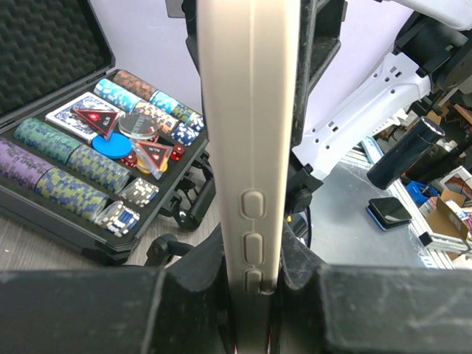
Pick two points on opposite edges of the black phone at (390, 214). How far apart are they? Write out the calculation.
Real span: about 7.9 cm
Edges: (379, 198), (399, 226)
Span in the image = sqrt((399 - 379)^2 + (226 - 198)^2) = 34 px
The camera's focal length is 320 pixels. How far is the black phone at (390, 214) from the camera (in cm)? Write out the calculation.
Depth = focal length * real span / span in the image = 320 * 7.9 / 34 = 74.4 cm
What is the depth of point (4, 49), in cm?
41.7
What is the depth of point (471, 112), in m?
2.843
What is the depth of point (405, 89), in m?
0.406
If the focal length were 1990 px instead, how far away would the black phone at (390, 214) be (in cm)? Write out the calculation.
Depth = focal length * real span / span in the image = 1990 * 7.9 / 34 = 462.4 cm
